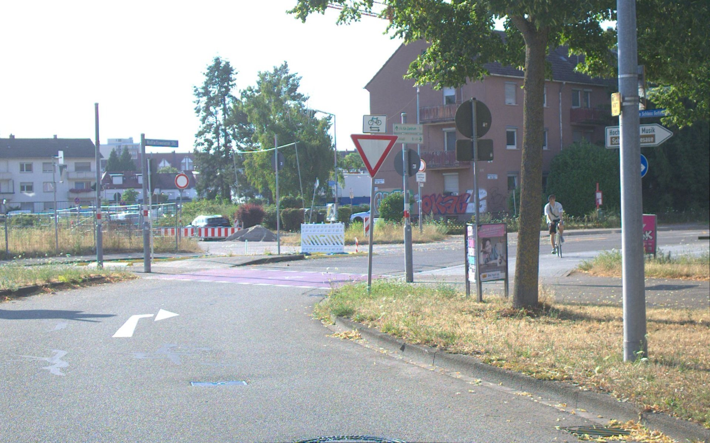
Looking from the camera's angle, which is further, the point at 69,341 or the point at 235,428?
the point at 69,341

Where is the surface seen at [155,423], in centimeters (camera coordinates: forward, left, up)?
(910, 142, -148)

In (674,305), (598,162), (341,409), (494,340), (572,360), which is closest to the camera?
(341,409)

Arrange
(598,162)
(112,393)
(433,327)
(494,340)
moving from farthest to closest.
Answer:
(598,162) → (433,327) → (494,340) → (112,393)

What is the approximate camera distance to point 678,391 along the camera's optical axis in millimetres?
9436

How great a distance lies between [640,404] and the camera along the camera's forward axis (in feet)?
29.6

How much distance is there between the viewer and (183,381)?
11566 mm

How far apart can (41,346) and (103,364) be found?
222 centimetres

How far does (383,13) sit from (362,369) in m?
7.75

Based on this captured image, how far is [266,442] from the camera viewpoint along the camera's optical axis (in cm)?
832

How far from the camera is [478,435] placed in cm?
845

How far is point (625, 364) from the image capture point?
11.2 m

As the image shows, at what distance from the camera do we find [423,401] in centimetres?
1020

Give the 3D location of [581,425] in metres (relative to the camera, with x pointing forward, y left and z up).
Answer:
(8.90, -1.61, -1.46)

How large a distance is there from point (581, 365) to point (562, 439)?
8.39 feet

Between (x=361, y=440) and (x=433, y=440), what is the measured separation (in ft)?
1.59

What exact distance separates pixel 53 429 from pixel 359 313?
8.52m

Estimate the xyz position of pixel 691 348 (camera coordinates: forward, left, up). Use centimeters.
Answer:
(1261, -337, -130)

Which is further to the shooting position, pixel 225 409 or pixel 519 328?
pixel 519 328

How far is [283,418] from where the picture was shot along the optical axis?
9323mm

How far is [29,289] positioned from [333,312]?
24.7ft

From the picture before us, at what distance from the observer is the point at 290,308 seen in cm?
2043

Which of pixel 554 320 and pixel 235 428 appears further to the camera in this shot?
pixel 554 320
